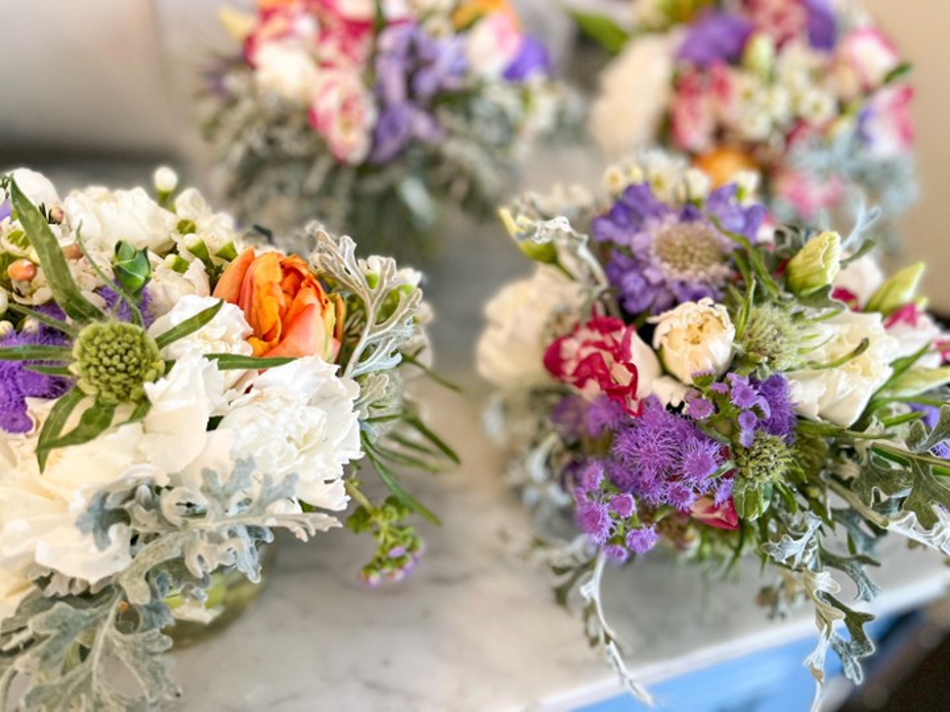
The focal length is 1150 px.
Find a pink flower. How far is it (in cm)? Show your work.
Pixel: (598, 361)
Edges: (561, 336), (636, 388)
Size in the image = √((636 - 561)² + (388 - 336)²) = 91 px
Real size ≈ 4.2 cm
Distance = focal length × real size / size in the image = 1150 × 4.2 / 91 = 53.1 cm
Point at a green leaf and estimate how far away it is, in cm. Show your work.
Pixel: (52, 259)
Edges: (9, 179), (86, 322)
Size in the image = √((86 - 9)² + (322 - 179)²) = 162 px
Real size ≈ 6.0 cm
Distance = focal length × real size / size in the image = 1150 × 6.0 / 162 = 42.6 cm
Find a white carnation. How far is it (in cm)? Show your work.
Pixel: (300, 427)
Edges: (268, 371), (345, 506)
Size in the image = √((345 - 268)² + (506 - 371)²) = 155 px
Real size ≈ 5.9 cm
Distance = focal length × real size / size in the image = 1150 × 5.9 / 155 = 43.8 cm
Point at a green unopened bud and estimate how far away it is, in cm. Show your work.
Pixel: (115, 361)
Edges: (73, 355), (164, 369)
Size in the image = √((164 - 73)² + (369 - 355)²) = 92 px
Real size ≈ 3.3 cm
Distance = focal length × real size / size in the image = 1150 × 3.3 / 92 = 41.2 cm
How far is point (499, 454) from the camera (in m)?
0.69
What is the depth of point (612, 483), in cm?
50.4
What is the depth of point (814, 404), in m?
0.48
